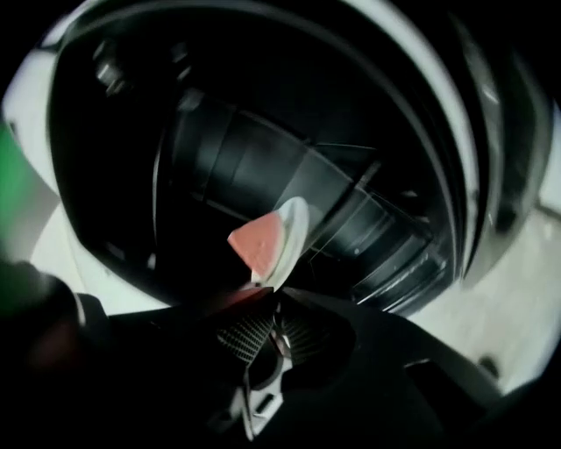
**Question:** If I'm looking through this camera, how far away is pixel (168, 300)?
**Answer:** Looking through the camera, pixel (168, 300) is about 7.0 in away.

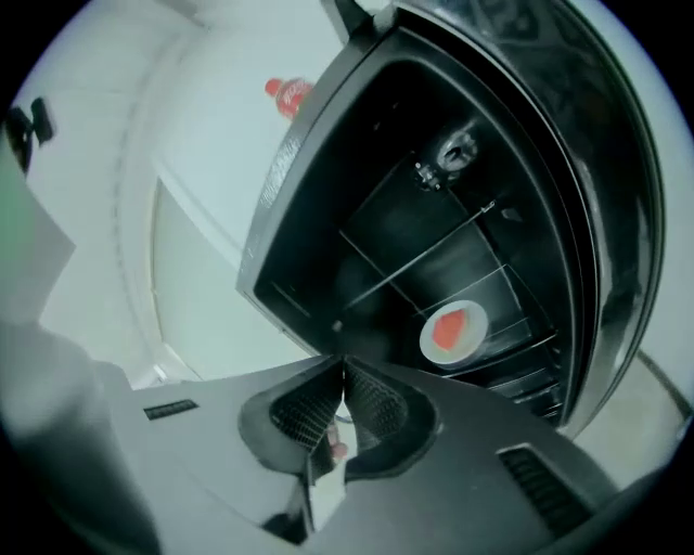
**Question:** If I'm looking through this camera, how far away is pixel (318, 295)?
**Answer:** Looking through the camera, pixel (318, 295) is about 12.7 in away.

